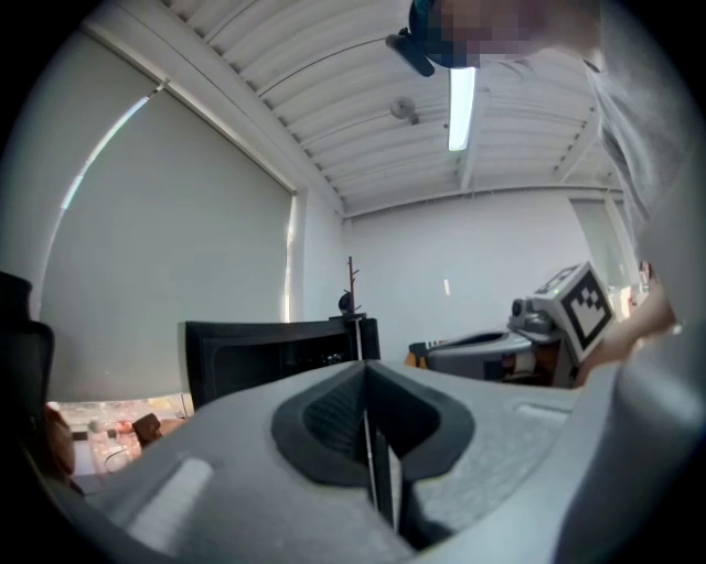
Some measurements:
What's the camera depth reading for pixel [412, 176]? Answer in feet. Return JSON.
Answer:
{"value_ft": 6.9}
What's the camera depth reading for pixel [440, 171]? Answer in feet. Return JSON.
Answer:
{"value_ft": 6.5}
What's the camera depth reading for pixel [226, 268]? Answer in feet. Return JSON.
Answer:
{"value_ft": 3.4}
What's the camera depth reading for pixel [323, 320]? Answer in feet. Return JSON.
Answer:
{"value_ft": 5.7}
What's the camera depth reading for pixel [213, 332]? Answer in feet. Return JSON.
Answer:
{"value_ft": 0.6}
